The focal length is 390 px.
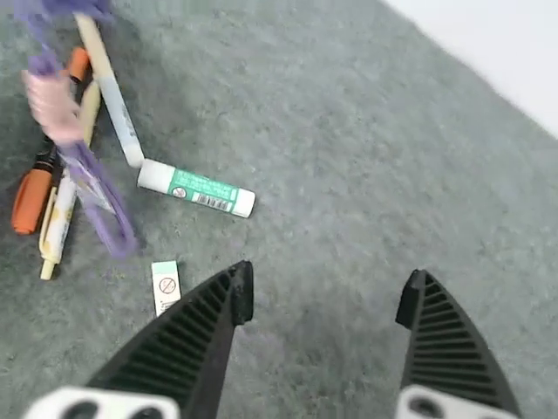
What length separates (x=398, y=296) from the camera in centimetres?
31.7

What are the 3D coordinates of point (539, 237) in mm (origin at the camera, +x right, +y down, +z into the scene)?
(258, 29, 404)

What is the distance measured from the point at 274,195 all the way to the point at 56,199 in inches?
5.81

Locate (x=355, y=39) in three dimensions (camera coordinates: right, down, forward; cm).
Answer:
(7.1, -17.8, 41.3)

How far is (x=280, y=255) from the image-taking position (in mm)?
292

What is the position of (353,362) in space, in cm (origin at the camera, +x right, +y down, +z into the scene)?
(4.8, 11.0, 28.4)

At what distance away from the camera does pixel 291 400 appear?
260mm

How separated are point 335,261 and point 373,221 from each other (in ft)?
0.181

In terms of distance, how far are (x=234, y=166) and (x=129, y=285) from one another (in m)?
0.115

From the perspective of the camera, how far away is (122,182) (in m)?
0.270

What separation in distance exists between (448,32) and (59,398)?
509 mm

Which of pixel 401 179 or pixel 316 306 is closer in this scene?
pixel 316 306

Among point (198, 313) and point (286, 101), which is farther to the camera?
point (286, 101)

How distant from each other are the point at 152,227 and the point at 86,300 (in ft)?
0.194

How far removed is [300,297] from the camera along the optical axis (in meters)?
0.287

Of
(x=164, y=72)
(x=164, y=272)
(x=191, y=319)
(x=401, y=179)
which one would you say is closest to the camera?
(x=191, y=319)

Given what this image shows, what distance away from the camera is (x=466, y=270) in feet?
1.156

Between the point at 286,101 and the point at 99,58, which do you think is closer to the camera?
the point at 99,58

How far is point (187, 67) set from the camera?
325 millimetres

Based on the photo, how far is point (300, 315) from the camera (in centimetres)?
28.2

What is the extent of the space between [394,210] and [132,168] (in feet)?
0.716

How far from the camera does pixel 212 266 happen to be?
27.1cm

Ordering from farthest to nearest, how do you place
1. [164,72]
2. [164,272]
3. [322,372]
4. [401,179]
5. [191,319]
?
[401,179]
[164,72]
[322,372]
[164,272]
[191,319]
